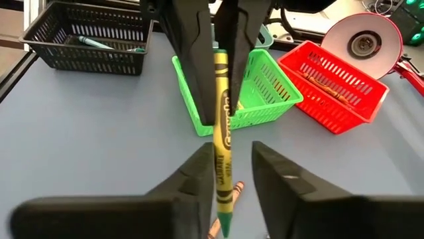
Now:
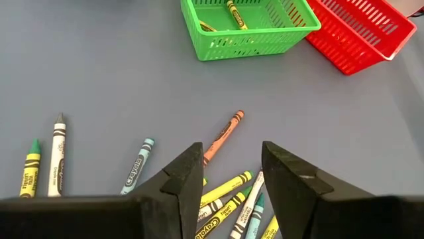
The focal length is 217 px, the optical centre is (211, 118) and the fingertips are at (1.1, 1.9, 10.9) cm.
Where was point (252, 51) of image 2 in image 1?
[245, 123]
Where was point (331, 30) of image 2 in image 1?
[314, 97]
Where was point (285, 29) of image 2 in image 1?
[271, 105]
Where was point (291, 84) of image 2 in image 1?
[286, 148]
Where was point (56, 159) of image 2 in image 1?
out of view
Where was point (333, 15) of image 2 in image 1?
[312, 86]
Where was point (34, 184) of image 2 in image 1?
out of view
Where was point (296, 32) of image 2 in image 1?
[282, 105]
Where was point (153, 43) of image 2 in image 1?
[157, 125]
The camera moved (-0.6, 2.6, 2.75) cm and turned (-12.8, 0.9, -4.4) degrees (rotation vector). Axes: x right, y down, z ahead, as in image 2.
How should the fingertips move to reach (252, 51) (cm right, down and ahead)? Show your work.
Same point in image 1: (245, 123)
Lens distortion: small
Corrected for the turn = (245, 123) rotated by (12.8, -0.9, 4.4) degrees = (244, 77)
Parallax in y = 77 - 51 = 26 px
Pixels from centre = 77 - 118 = -41 px
Depth = (focal length * move down - pixels from centre * move ahead) / parallax = (217 * 2.6 - (-41) * 2.75) / 26 = (564.2 - (-112.75)) / 26 = 676.95 / 26 = 26.0 cm
Right of the camera = (x - centre x) * depth / focal length = (252 - 211) * 26.0 / 217 = 4.9 cm
Down from the camera = (y - centre y) * depth / focal length = (51 - 118) * 26.0 / 217 = -8.0 cm
Offset = (right, down, depth) - fingertips = (4.9, -8.0, 26.0) - (1.1, 1.9, 10.9) = (3.8, -9.9, 15.1) cm
Between the fingers? no
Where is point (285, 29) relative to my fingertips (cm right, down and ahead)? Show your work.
Same point in image 1: (271, 105)
Lens distortion: small
Corrected for the turn = (271, 105) rotated by (12.8, -0.9, 4.4) degrees = (272, 60)
Parallax in y = 60 - 29 = 31 px
Pixels from centre = 60 - 118 = -58 px
Depth = (focal length * move down - pixels from centre * move ahead) / parallax = (217 * 2.6 - (-58) * 2.75) / 31 = (564.2 - (-159.5)) / 31 = 723.7 / 31 = 23.3 cm
Right of the camera = (x - centre x) * depth / focal length = (285 - 211) * 23.3 / 217 = 7.9 cm
Down from the camera = (y - centre y) * depth / focal length = (29 - 118) * 23.3 / 217 = -9.6 cm
Offset = (right, down, depth) - fingertips = (7.9, -9.6, 23.3) - (1.1, 1.9, 10.9) = (6.8, -11.5, 12.4) cm
Between the fingers? no
